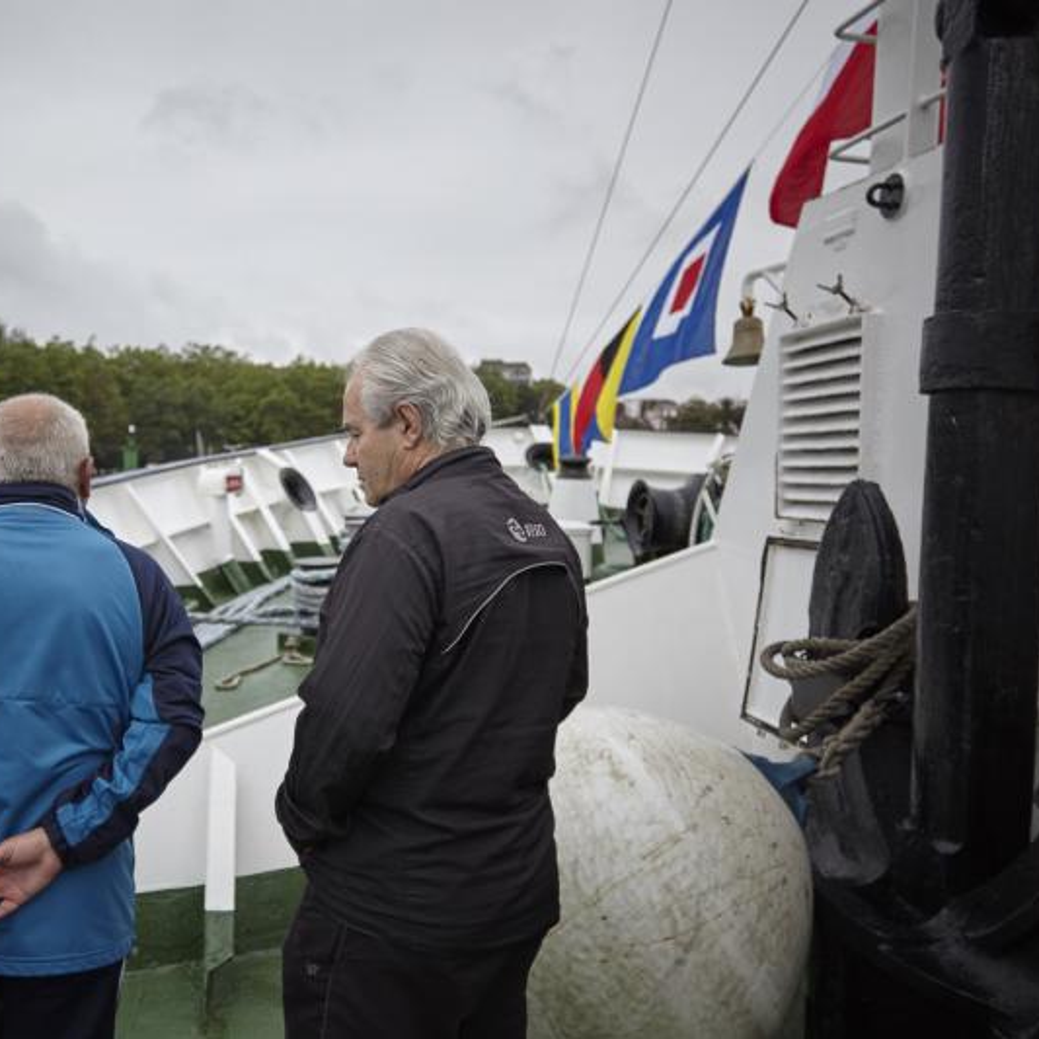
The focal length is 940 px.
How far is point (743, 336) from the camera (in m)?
4.402
